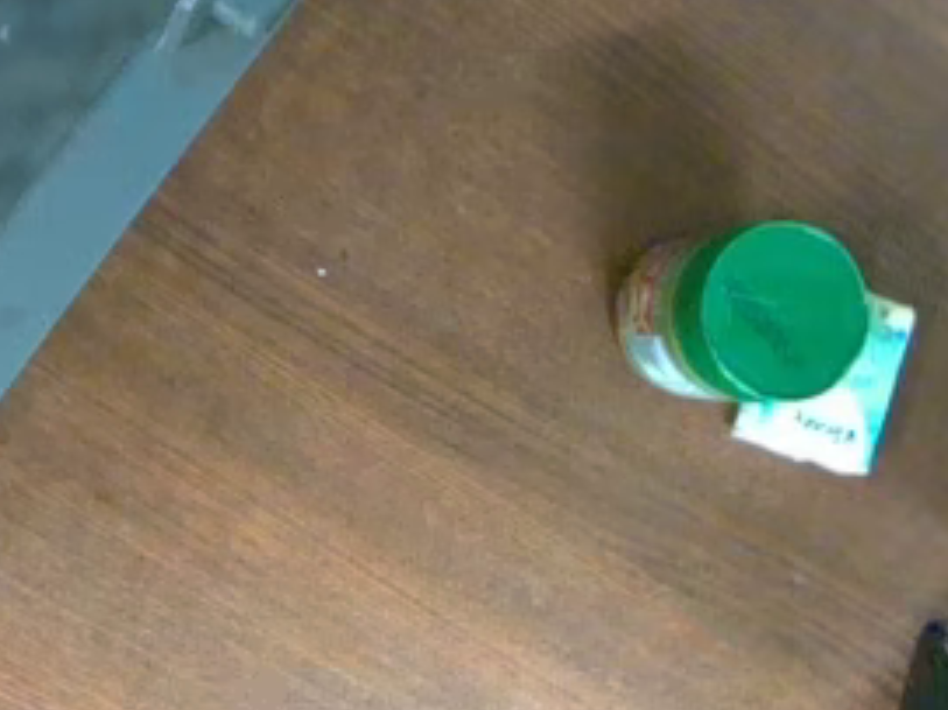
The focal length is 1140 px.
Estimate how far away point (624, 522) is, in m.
0.483
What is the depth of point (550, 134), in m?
0.487
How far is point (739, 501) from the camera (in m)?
0.491
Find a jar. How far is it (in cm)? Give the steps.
Position in the image: (746, 320)
Opposite edges: (617, 311), (869, 311)
Apparent span = 869 - 617 = 252 px
Real span ≈ 9.5 cm
Depth = focal length * real span / apparent span = 1140 * 9.5 / 252 = 43.0 cm
